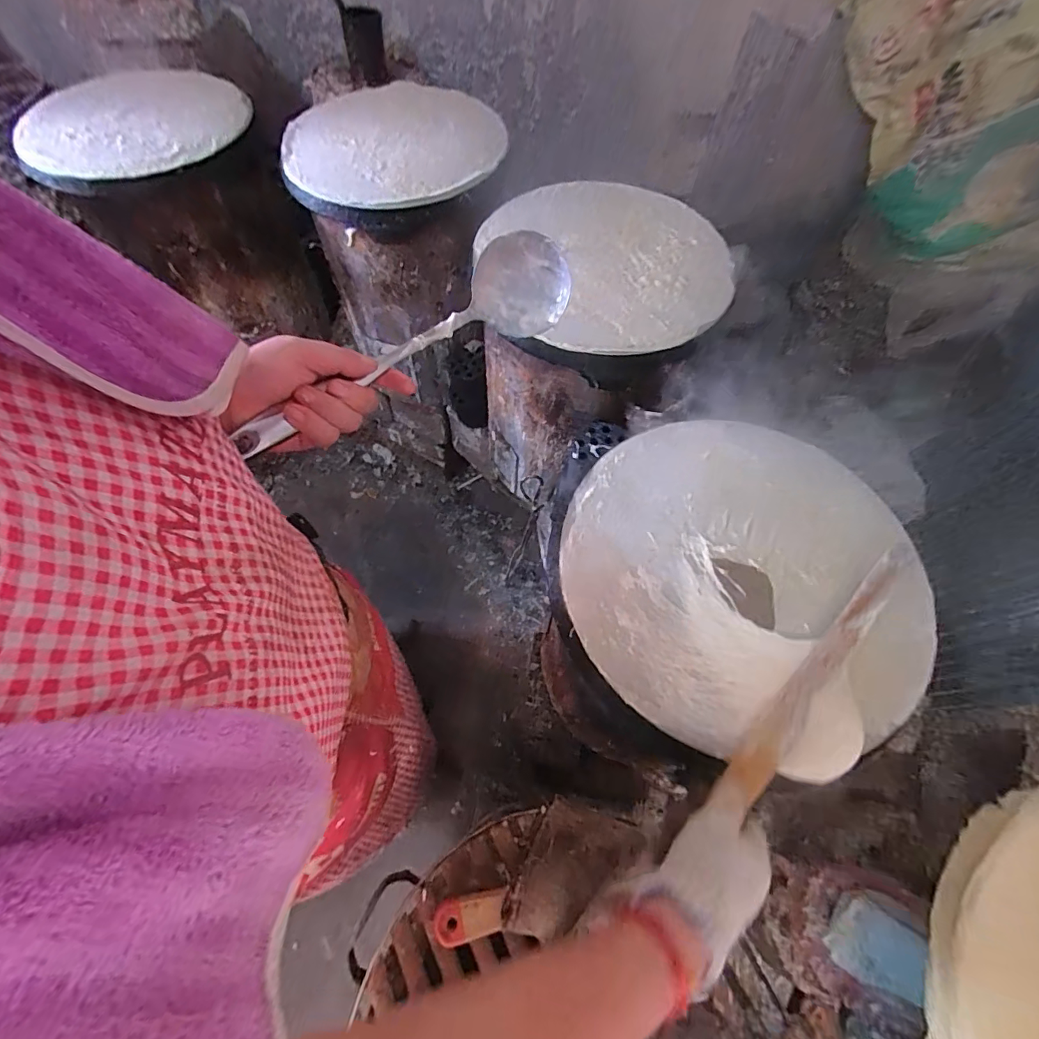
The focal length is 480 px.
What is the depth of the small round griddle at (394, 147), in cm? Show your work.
Edges: (281, 171), (506, 125)
Physical size ≈ 40.1 cm
Size in pixels = √((506 − 281)² + (171 − 125)²) = 230 px
Distance = focal length × physical size / size in pixels = 480 × 40.1 / 230 = 83.7 cm
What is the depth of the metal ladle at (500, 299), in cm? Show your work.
Edges: (244, 458), (546, 236)
Physical size ≈ 32.9 cm
Size in pixels = √((546 − 244)² + (458 − 236)²) = 375 px
Distance = focal length × physical size / size in pixels = 480 × 32.9 / 375 = 42.1 cm
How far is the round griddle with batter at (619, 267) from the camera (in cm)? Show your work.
Edges: (471, 263), (732, 263)
Physical size ≈ 37.9 cm
Size in pixels = 732 − 471 = 261 px
Distance = focal length × physical size / size in pixels = 480 × 37.9 / 261 = 69.7 cm
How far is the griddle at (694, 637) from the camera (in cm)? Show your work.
Edges: (561, 596), (934, 596)
Physical size ≈ 38.6 cm
Size in pixels = 934 − 561 = 373 px
Distance = focal length × physical size / size in pixels = 480 × 38.6 / 373 = 49.7 cm
